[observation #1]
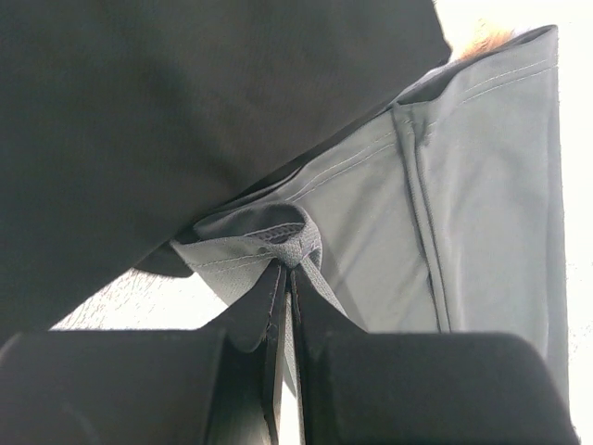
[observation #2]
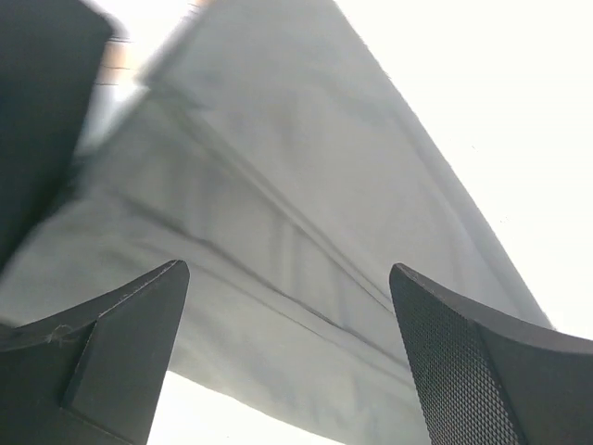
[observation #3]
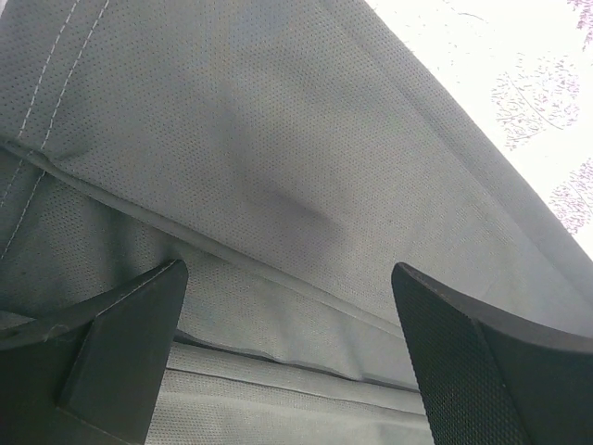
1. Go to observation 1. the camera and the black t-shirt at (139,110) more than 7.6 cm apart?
yes
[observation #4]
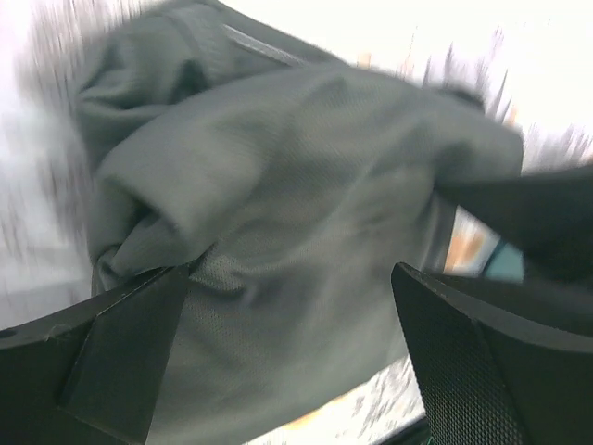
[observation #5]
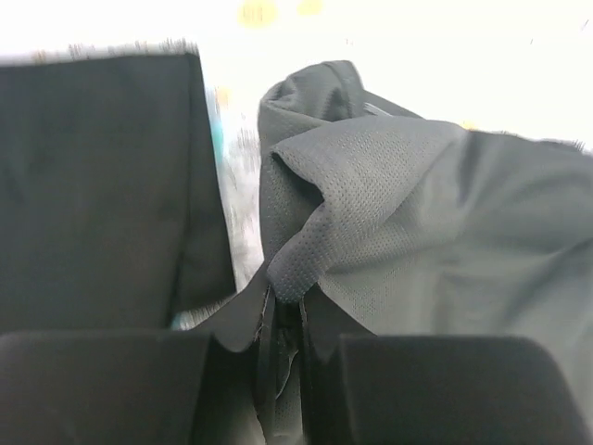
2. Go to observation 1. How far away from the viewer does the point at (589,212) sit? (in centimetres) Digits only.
28
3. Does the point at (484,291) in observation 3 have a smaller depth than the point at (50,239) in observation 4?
no
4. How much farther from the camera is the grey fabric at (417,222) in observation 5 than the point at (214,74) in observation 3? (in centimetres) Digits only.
3
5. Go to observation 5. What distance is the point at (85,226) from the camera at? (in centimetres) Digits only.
23
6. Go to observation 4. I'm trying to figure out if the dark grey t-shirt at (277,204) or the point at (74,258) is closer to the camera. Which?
point at (74,258)
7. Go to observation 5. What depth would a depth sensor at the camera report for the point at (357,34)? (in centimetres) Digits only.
26
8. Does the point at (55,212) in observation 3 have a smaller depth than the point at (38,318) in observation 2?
yes
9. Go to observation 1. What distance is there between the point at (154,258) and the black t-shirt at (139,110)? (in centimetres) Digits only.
8
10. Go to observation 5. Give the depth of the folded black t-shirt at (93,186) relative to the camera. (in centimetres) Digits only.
23
